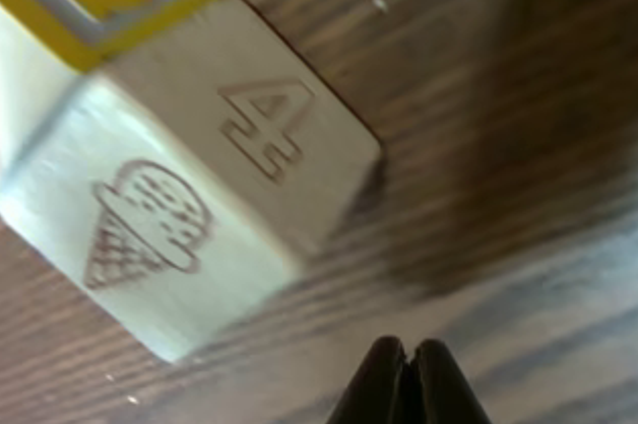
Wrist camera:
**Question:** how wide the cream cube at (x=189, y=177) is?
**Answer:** Approx. 0.040 m.

